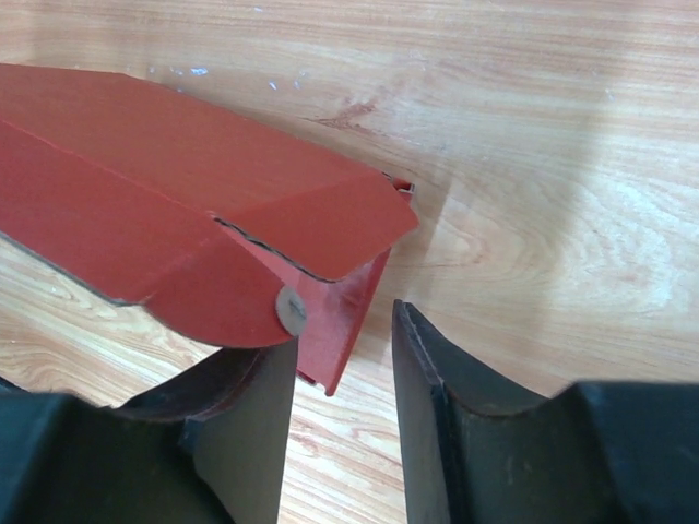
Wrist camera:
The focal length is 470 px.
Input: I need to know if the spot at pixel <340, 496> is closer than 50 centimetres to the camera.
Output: yes
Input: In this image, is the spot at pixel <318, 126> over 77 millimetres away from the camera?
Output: yes
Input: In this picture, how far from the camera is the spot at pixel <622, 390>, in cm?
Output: The camera is 3.5 centimetres from the spot at pixel <622, 390>.
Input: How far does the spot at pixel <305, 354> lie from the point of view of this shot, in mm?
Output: That's 179 millimetres.
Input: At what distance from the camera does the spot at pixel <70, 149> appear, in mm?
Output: It's roughly 106 millimetres from the lens.
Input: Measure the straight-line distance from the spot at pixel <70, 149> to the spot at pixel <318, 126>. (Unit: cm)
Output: roughly 9.5 centimetres
